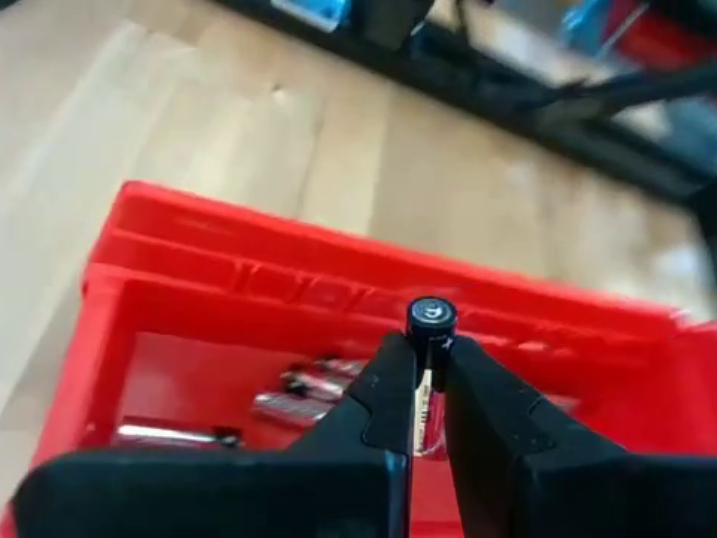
Out of the point at (306,517) and the tray at (332,277), closest to the camera is the point at (306,517).
Depth comparison of the point at (616,371) and the point at (150,284): the farther is the point at (616,371).
The point at (360,56) has a depth from the camera of 15 inches.
